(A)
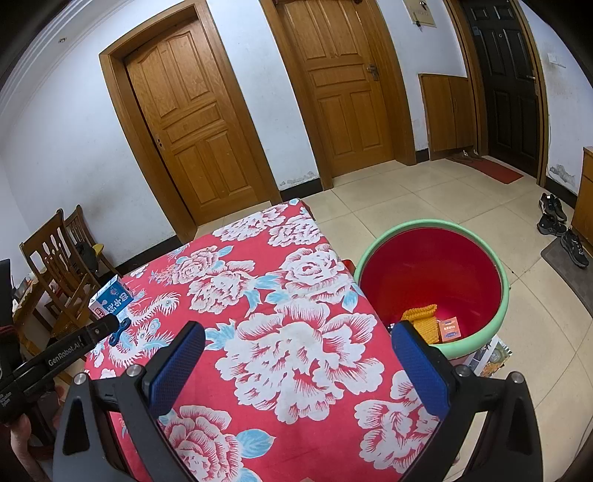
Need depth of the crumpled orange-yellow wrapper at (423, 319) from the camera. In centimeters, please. 42.8 cm
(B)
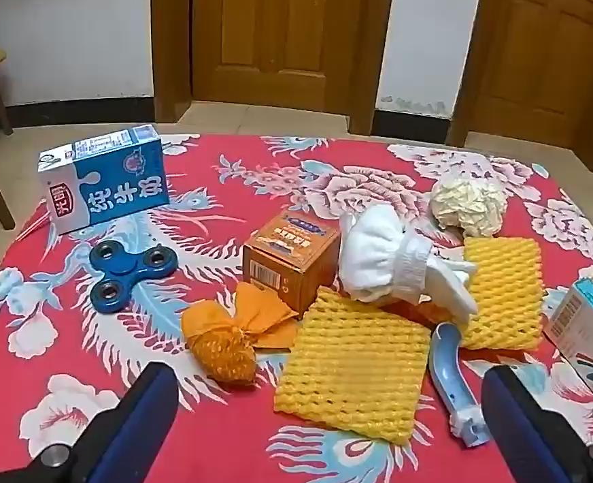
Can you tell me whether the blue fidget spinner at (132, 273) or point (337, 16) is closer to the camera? The blue fidget spinner at (132, 273)
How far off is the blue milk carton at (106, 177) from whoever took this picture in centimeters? 31.9 cm
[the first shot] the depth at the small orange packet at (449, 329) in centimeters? 38.1 cm
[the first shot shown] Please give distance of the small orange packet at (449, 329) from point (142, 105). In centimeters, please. 241.7 cm
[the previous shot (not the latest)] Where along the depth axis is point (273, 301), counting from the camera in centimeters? 29.4 cm
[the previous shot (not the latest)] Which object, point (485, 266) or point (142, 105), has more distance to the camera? Point (142, 105)
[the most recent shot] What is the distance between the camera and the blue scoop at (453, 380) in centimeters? 21.8 cm
